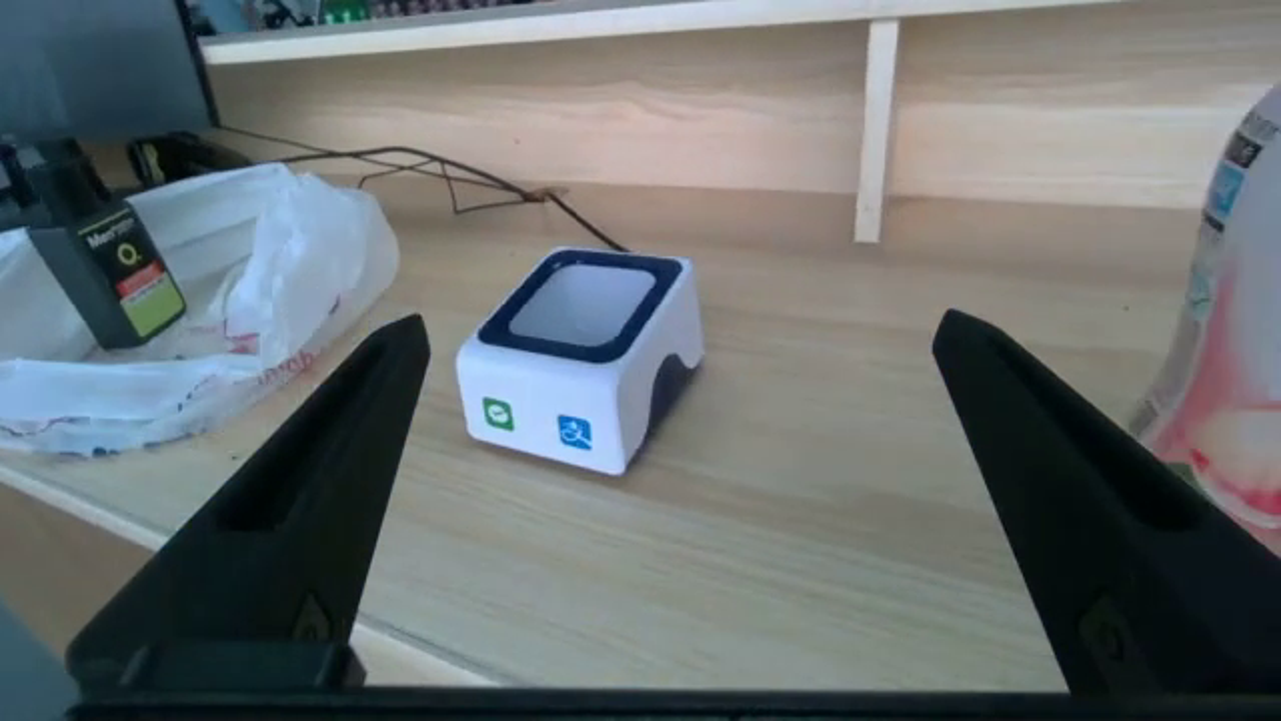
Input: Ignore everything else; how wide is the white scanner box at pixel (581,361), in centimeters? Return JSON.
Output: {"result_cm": 10.3}
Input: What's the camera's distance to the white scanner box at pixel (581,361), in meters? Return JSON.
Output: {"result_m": 0.277}
